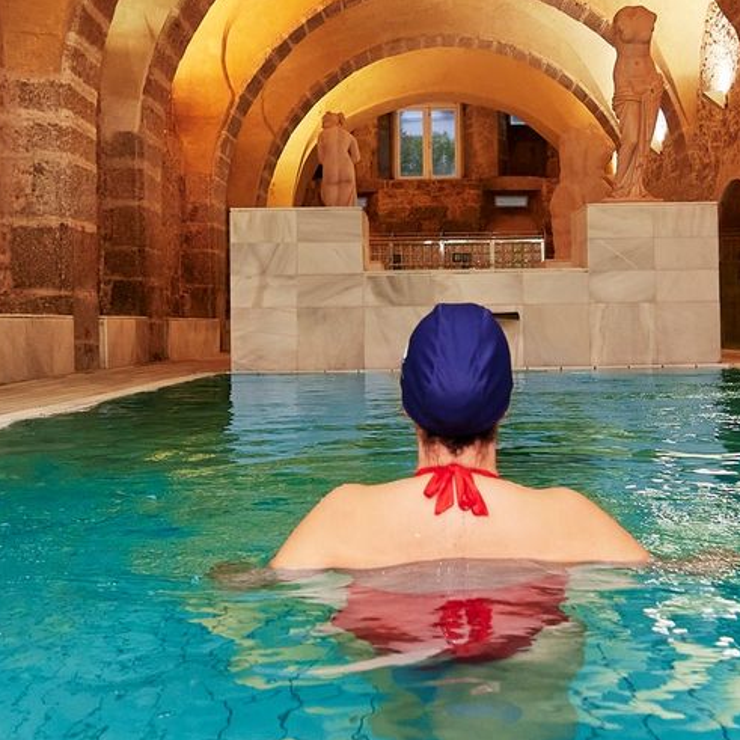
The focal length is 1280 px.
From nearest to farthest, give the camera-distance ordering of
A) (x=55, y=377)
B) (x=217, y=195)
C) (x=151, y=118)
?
(x=55, y=377) → (x=151, y=118) → (x=217, y=195)

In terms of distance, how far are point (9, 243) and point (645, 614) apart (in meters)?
9.97

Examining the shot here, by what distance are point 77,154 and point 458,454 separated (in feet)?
32.0

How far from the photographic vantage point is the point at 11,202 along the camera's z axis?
11526 millimetres

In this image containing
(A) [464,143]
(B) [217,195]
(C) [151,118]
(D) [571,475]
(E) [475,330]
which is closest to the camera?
(E) [475,330]

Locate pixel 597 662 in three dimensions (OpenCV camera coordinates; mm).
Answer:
(384, 487, 2189)

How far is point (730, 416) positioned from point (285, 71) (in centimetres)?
1692

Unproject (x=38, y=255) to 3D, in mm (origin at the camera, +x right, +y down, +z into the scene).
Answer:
(-2958, -1044, 11639)

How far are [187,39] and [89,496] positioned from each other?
11.9 meters

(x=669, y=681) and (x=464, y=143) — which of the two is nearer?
(x=669, y=681)

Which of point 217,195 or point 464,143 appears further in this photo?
point 464,143

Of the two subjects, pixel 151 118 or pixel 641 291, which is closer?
pixel 641 291

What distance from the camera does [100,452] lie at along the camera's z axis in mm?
5525

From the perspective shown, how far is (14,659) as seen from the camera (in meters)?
2.38

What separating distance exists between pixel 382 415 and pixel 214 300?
42.1ft

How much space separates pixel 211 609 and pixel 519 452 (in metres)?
2.85

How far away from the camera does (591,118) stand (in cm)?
2375

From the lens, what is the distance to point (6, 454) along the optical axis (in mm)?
5413

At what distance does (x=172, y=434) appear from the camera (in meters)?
6.31

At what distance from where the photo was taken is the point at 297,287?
485 inches

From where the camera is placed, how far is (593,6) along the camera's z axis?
18.7 meters

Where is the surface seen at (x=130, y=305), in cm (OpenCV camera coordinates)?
(-278, -78, 1515)

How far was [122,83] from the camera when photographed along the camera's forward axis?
1501 centimetres
